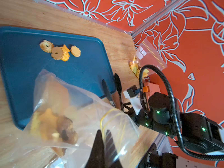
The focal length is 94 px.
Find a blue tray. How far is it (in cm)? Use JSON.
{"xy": [24, 60], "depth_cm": 26.4}
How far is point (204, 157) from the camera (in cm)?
22.9
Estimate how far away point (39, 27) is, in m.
0.317
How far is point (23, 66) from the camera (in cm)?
26.0
